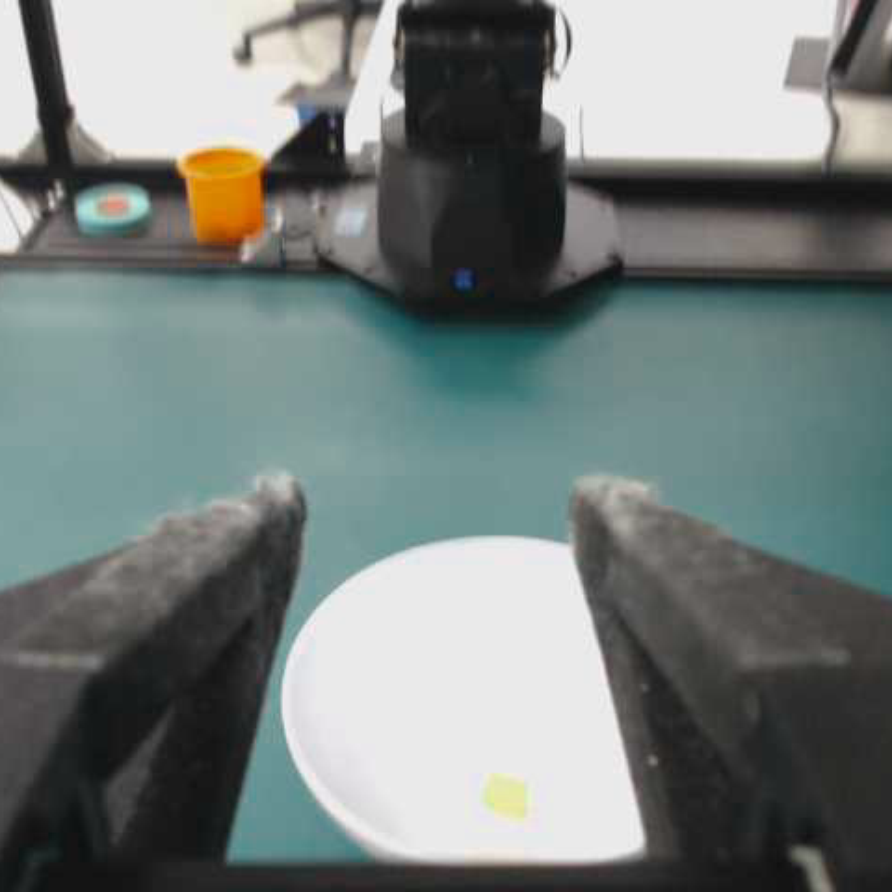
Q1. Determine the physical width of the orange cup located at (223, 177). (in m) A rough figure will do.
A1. 0.05m

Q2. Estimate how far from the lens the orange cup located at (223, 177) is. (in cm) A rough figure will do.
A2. 81cm

